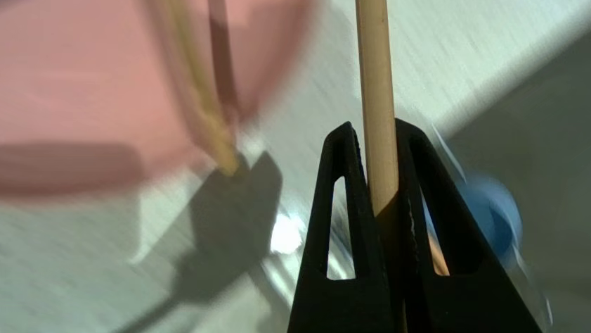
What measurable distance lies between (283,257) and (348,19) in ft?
0.43

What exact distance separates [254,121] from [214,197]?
4.1 centimetres

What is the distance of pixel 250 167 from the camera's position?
0.735 ft

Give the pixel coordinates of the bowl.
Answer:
[81, 85]

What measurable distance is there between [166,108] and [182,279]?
7.7 centimetres

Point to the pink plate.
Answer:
(34, 67)

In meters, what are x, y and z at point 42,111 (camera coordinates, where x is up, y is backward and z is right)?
(0.022, -0.192, -0.100)

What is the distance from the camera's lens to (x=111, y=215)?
0.685 feet

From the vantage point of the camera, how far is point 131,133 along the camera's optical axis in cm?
19.8

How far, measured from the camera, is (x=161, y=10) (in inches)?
8.07

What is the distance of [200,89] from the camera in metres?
0.20

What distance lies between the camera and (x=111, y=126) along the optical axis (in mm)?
196

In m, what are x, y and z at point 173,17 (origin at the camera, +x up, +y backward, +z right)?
(0.063, -0.198, -0.051)

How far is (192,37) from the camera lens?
0.20 meters

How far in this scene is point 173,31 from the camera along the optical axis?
0.660 ft
